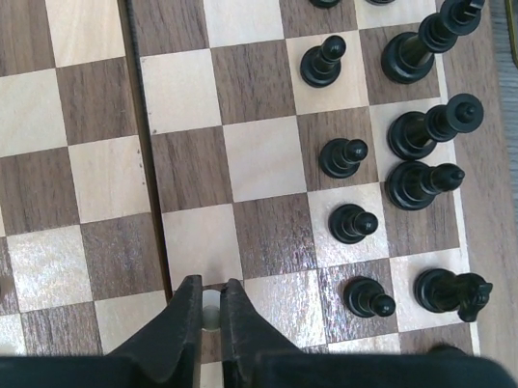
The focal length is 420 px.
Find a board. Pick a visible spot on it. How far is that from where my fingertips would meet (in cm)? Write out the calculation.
Where the fingertips would meet: pixel (210, 287), depth ≈ 14.9 cm
Board: pixel (242, 124), depth ≈ 16.4 cm
Forward = object depth - fingertip depth = 16.4 - 14.9 = 1.5 cm
Right of the fingertips ≈ 1.2 cm
Down from the fingertips ≈ -6.2 cm
Straight-line distance = √(forward² + right² + down²) = √(1.5² + 1.2² + (-6.2)²) = 6.5 cm
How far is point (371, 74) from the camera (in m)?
0.166
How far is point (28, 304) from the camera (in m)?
0.163
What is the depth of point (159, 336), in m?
0.090
